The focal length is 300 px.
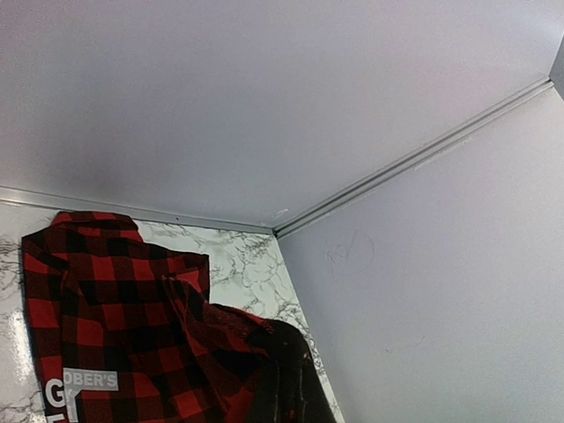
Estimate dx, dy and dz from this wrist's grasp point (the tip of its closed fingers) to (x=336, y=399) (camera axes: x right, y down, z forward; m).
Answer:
(0.145, 0.494, 0.678)

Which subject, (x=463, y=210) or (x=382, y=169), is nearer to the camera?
(x=463, y=210)

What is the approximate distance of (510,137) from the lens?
61.2 centimetres

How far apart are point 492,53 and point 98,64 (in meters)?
0.629

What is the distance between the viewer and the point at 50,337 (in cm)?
26.9

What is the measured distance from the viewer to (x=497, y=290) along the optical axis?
0.596 meters

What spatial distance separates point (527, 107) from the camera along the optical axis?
1.923 ft

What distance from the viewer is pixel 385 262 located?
765mm

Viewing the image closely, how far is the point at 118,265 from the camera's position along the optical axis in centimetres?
41.3

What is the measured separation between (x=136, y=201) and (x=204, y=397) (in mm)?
369

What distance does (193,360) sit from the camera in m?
0.450

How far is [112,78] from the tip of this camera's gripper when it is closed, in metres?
0.324

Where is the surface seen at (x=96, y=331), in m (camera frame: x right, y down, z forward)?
(-0.259, 0.155, 0.325)

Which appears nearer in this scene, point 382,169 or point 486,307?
point 486,307

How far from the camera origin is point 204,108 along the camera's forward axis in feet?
1.186

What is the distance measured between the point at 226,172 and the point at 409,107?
14.74 inches

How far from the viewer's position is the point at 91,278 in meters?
0.358

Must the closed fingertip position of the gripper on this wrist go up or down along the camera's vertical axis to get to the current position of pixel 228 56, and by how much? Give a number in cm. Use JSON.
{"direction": "up", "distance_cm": 23.5}

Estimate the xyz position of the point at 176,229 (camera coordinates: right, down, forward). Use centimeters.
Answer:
(-22.4, 2.5, 57.3)

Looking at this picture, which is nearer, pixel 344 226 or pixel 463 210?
pixel 463 210

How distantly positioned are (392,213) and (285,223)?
12.71 inches

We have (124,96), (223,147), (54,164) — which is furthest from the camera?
(223,147)

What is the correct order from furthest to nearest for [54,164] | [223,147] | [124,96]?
[223,147]
[54,164]
[124,96]

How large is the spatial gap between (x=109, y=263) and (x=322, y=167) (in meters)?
0.471

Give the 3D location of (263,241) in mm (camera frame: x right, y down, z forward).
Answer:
(-65, 68, 818)

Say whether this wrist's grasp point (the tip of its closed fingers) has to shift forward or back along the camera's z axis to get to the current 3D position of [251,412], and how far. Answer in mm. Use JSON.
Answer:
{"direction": "back", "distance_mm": 32}

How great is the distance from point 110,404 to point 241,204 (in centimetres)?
49.5
